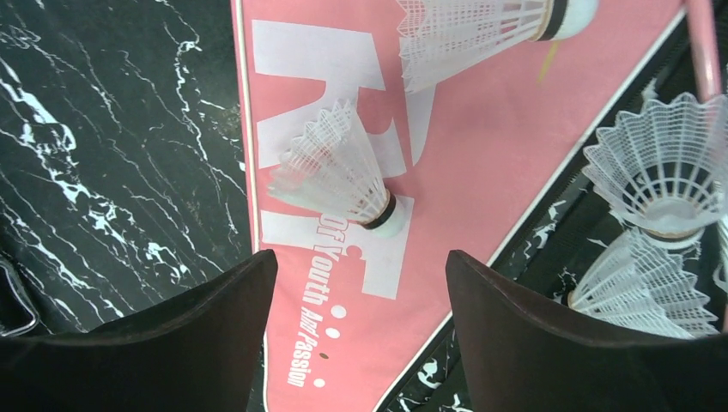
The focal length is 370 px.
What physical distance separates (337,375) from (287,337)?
57mm

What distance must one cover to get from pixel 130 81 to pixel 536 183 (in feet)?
0.867

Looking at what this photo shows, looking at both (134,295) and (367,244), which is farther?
(134,295)

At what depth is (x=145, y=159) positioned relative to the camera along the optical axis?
0.275m

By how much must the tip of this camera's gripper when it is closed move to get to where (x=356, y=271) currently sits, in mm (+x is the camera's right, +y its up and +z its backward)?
(-4, -24, -114)

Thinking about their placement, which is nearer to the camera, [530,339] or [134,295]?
[530,339]

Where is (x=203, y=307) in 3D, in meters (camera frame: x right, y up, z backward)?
(-0.038, -0.023, -0.086)

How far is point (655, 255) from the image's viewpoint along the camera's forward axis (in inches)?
8.62

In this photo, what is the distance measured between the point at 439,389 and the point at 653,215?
0.224 metres

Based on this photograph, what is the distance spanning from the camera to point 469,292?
117mm

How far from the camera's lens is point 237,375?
104mm

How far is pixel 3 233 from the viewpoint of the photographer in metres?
0.362

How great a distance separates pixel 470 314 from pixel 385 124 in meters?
0.124

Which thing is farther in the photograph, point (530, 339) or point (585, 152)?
point (585, 152)

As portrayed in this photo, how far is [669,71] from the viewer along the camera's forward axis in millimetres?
165

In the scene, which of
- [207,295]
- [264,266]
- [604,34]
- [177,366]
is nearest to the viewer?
[177,366]

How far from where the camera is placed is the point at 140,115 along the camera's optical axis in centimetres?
25.6

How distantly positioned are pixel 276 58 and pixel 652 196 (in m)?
0.214

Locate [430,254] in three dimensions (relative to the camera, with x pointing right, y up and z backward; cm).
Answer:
(4.3, -2.9, -24.4)

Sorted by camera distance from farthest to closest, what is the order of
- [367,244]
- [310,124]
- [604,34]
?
[367,244] > [310,124] > [604,34]

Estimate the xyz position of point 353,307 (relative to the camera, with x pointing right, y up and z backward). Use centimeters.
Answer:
(-0.8, -7.3, -27.7)

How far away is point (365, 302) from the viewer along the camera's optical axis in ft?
0.897

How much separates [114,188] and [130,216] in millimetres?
27

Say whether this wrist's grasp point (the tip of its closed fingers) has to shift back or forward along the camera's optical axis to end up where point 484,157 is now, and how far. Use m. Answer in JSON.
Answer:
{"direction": "forward", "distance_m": 0.055}

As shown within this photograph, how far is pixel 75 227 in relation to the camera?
0.333 m

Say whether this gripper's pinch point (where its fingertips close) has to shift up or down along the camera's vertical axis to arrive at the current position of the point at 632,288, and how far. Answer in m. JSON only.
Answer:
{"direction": "down", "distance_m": 0.020}

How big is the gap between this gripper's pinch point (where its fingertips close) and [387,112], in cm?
9.2
